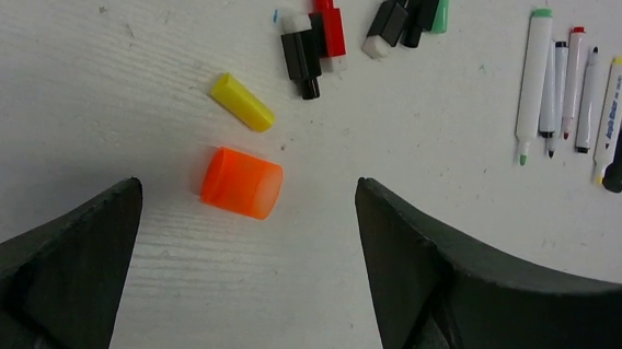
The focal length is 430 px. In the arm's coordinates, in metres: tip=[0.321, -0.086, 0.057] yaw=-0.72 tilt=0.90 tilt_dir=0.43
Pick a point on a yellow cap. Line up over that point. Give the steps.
Yellow cap: pixel (229, 91)
Going straight down, the gripper lands at: (218, 170)
Error right in the picture ≈ 0.006 m
Error up in the picture ≈ 0.034 m
Picture right, in the arm's axes = (cos(yaw), sin(yaw)) = (cos(-0.72), sin(-0.72)) = (0.752, -0.659)
Picture up, in the arm's axes = (-sin(yaw), cos(yaw)) = (0.659, 0.752)
Move = error right * picture right + error up * picture up = 0.006 * (0.752, -0.659) + 0.034 * (0.659, 0.752) = (0.027, 0.022) m
Goal = tip + move = (0.321, -0.086) + (0.027, 0.022) = (0.348, -0.064) m
Length of the move = sqrt(0.027^2 + 0.022^2) = 0.035 m
Already lined up (within 0.02 m)? 0.035 >= 0.02, so no
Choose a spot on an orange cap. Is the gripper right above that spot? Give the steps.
Orange cap: pixel (241, 183)
Going straight down, the gripper lands at: (218, 170)
Error right in the picture ≈ 0.010 m
Error up in the picture ≈ -0.006 m
Picture right, in the arm's axes = (cos(yaw), sin(yaw)) = (cos(-0.72), sin(-0.72)) = (0.752, -0.659)
Picture up, in the arm's axes = (-sin(yaw), cos(yaw)) = (0.659, 0.752)
Move = error right * picture right + error up * picture up = 0.010 * (0.752, -0.659) + (-0.006) * (0.659, 0.752) = (0.004, -0.011) m
Goal = tip + move = (0.321, -0.086) + (0.004, -0.011) = (0.325, -0.097) m
Length of the move = sqrt(0.004^2 + (-0.011)^2) = 0.012 m
Lined up (within 0.02 m)? 0.012 < 0.02, so yes
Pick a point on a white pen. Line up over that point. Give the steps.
White pen: pixel (540, 22)
Going straight down, the gripper lands at: (218, 170)
Error right in the picture ≈ 0.243 m
Error up in the picture ≈ 0.085 m
Picture right, in the arm's axes = (cos(yaw), sin(yaw)) = (cos(-0.72), sin(-0.72)) = (0.752, -0.659)
Picture up, in the arm's axes = (-sin(yaw), cos(yaw)) = (0.659, 0.752)
Move = error right * picture right + error up * picture up = 0.243 * (0.752, -0.659) + 0.085 * (0.659, 0.752) = (0.239, -0.096) m
Goal = tip + move = (0.321, -0.086) + (0.239, -0.096) = (0.560, -0.182) m
Length of the move = sqrt(0.239^2 + (-0.096)^2) = 0.258 m
Already lined up (within 0.02 m)? 0.258 >= 0.02, so no
